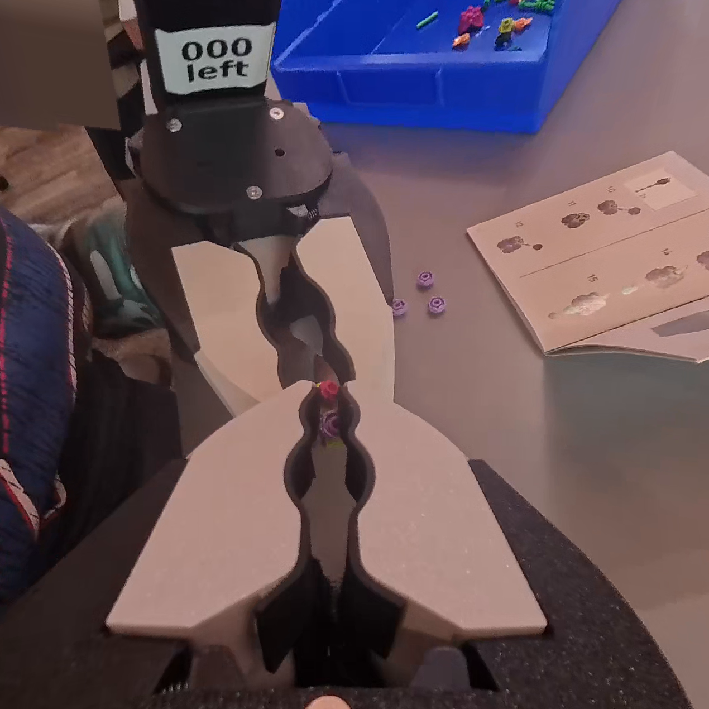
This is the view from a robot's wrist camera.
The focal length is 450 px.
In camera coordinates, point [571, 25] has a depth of twenty-nine centimetres.
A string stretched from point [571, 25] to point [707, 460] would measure twenty-five centimetres.
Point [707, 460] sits seventeen centimetres from the camera.
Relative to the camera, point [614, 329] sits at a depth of twenty-one centimetres.
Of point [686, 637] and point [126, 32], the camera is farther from point [126, 32].
